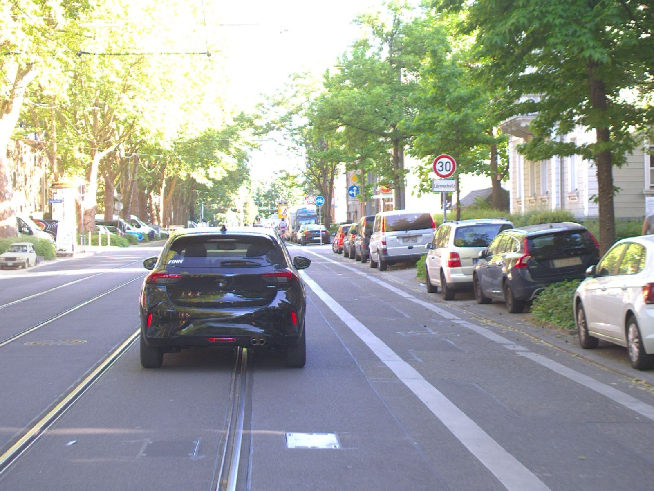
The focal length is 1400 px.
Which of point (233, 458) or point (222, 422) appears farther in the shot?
point (222, 422)

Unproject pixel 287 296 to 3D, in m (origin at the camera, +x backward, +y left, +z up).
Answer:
(-13.65, 0.39, -0.50)

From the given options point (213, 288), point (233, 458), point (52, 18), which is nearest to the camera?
point (233, 458)

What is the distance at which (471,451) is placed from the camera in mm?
9559

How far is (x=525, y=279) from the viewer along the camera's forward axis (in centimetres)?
2388

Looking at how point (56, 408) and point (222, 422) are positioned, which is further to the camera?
point (56, 408)

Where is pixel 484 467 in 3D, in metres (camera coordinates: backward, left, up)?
(-8.95, -1.01, -1.41)

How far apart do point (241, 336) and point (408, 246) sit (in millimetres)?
30654

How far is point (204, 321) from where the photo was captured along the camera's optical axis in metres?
13.5

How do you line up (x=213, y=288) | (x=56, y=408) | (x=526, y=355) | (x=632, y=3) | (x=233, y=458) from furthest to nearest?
(x=632, y=3), (x=526, y=355), (x=213, y=288), (x=56, y=408), (x=233, y=458)

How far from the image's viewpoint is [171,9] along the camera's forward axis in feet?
210

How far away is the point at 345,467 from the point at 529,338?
1137cm

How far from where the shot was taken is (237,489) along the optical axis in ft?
26.7

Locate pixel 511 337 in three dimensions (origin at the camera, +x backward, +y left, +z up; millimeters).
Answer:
(-19826, -2612, -1297)

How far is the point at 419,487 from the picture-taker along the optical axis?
819 cm

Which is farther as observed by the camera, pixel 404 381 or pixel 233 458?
pixel 404 381

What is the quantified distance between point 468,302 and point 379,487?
20.0m

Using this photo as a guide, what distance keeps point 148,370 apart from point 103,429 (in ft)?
12.4

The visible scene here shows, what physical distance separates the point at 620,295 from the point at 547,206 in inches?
1462

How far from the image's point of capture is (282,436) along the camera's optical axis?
9.97 metres

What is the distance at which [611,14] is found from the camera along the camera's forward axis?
22.1 metres

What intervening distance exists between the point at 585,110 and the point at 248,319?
8868 millimetres

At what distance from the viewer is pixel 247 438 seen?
9.72 meters
